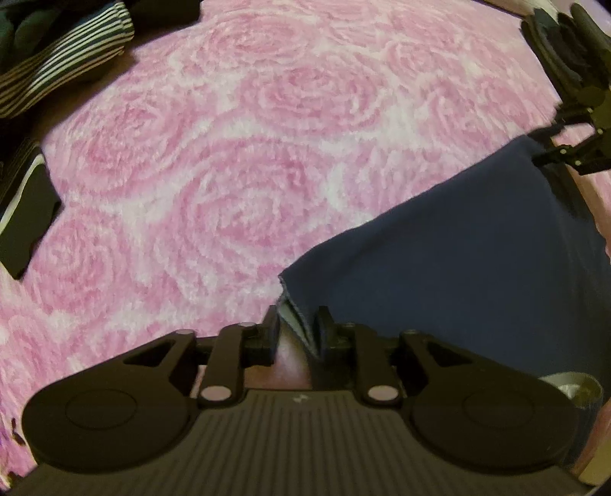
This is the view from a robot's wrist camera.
In this image, the depth of the plush pink blanket located at x=236, y=160 is roughly 8 inches.
In this image, the depth of the spot at pixel x=215, y=198 is roughly 8 inches.
In this image, the depth of the spot at pixel x=181, y=97 is roughly 8 inches.
In this image, the depth of the spot at pixel x=364, y=279 is roughly 7 inches.
In this image, the depth of the spot at pixel x=334, y=31 is roughly 10 inches.
In this image, the depth of the spot at pixel x=87, y=309 is roughly 6 inches.
Measured from the camera, the spot at pixel x=272, y=282 is 7 inches away.
Measured in 3D, the distance from the spot at pixel x=487, y=294 to the plush pink blanket located at x=236, y=160 is 9 inches.
